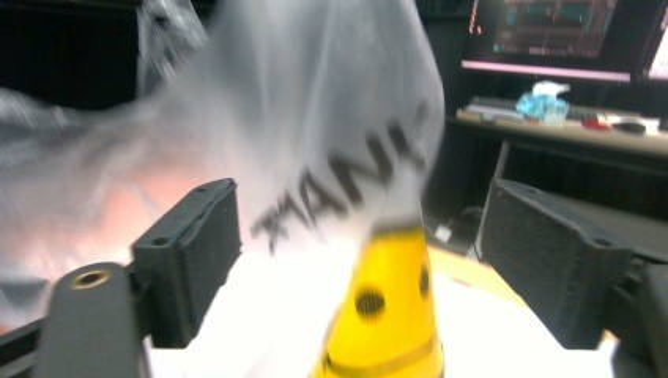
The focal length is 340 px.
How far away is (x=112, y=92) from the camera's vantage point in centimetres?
108.9

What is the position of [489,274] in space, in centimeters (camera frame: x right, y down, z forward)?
(22.5, 12.5, 49.4)

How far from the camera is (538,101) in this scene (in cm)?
117.2

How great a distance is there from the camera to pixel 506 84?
1.60 meters

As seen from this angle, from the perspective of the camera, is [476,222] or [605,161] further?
[476,222]

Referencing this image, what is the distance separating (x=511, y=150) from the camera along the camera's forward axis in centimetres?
152.3

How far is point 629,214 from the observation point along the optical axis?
1.35 metres

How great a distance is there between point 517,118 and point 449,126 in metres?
0.27

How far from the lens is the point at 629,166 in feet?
2.92

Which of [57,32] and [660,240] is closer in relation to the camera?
[57,32]

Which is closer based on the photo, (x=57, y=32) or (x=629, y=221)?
(x=57, y=32)

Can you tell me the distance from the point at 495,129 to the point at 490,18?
26.31 inches

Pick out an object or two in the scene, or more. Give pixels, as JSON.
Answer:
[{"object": "bag", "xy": [315, 142]}]

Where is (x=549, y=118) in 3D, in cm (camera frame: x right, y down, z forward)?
(72.8, -23.6, 114.9)

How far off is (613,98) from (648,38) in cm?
33.9

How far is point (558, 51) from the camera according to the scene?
1.31 metres

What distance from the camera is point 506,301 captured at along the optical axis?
0.43m

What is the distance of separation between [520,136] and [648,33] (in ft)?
2.18
